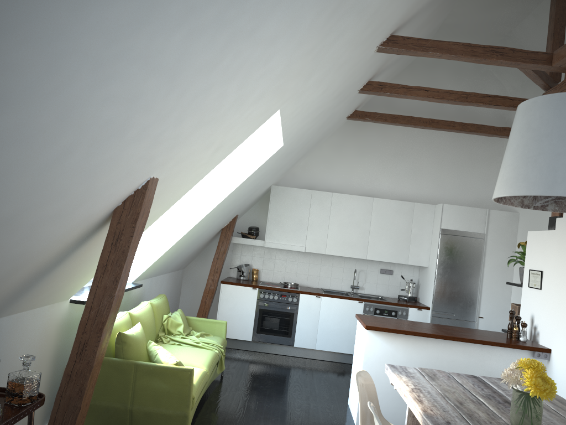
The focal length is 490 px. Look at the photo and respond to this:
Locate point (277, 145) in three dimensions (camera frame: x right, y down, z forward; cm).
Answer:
(-6, -70, 519)

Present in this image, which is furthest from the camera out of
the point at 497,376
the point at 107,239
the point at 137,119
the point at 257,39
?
the point at 497,376

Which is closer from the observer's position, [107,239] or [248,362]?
[107,239]

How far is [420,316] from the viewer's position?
22.1ft

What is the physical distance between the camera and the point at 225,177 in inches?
204

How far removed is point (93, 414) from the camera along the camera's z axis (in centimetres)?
350

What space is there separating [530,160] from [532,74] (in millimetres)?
3003

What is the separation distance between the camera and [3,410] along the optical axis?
2.15 m

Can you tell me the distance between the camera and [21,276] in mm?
2538

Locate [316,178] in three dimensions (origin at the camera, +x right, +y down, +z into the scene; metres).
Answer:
(0.53, -0.53, 7.64)

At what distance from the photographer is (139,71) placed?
1.74 meters

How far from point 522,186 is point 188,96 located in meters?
1.64

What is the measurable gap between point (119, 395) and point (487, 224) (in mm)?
5315

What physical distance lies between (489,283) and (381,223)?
167cm

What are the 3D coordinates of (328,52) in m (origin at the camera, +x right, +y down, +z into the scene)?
(0.32, -1.13, 3.47)

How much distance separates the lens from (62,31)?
50.5 inches

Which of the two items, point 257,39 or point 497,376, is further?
point 497,376

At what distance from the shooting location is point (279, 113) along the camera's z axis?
12.8 ft

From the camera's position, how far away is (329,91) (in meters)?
4.67

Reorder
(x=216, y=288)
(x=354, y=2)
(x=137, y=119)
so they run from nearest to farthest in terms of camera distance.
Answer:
(x=137, y=119) < (x=354, y=2) < (x=216, y=288)

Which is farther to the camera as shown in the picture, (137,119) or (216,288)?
(216,288)

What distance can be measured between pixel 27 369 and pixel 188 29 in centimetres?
169

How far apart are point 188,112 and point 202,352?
288 centimetres
